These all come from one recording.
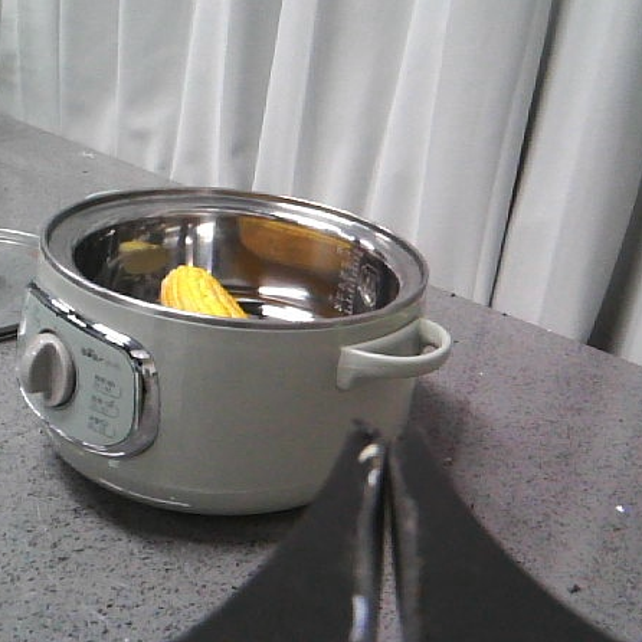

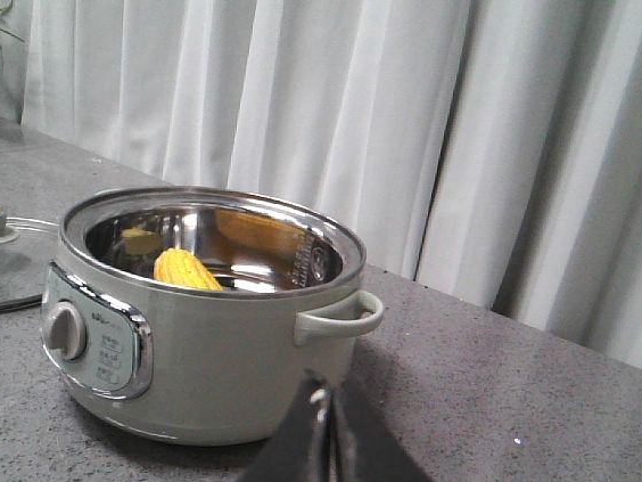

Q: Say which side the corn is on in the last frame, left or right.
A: Left
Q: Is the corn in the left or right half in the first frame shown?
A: Left
